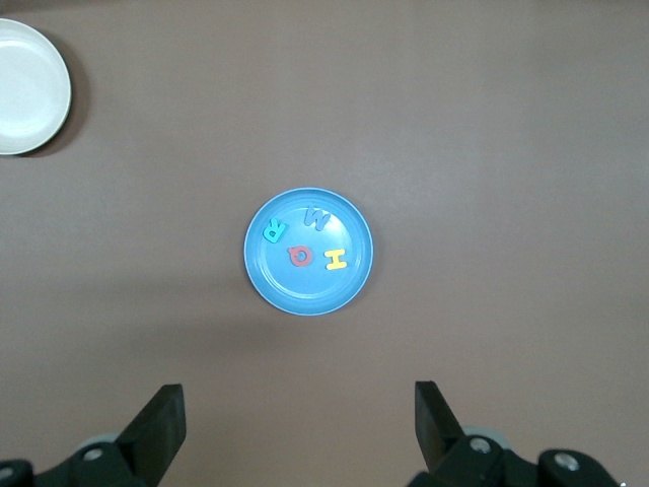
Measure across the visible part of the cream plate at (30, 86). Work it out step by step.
Actual size: about 17.5 cm
Edges: (35, 29), (35, 148)
Size in the image = 148 - 29 = 119 px
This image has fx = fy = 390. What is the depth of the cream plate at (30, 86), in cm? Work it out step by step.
Distance from the camera = focal length * actual size / size in the image = 390 * 17.5 / 119 = 57.4 cm
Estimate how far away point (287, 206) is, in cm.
61.2
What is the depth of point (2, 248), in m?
0.618
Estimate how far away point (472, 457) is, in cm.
10.0
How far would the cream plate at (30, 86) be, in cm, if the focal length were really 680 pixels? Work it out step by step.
Distance from the camera = focal length * actual size / size in the image = 680 * 17.5 / 119 = 100.0 cm
